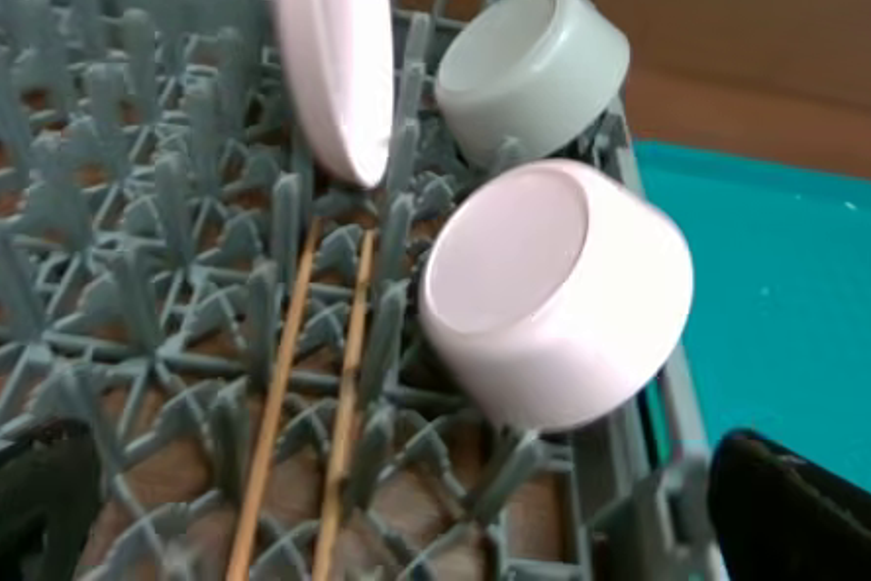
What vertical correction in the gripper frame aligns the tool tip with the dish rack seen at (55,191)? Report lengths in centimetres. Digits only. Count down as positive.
4.5
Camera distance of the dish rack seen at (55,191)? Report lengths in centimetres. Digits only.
30.4
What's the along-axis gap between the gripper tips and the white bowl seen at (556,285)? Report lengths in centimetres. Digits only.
12.8
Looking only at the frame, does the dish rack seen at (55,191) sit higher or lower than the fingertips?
higher
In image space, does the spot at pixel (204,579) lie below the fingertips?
yes
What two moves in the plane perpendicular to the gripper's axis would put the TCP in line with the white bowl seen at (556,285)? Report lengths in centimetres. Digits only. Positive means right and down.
[5.4, 4.8]
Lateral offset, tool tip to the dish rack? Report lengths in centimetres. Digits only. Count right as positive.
-16.9
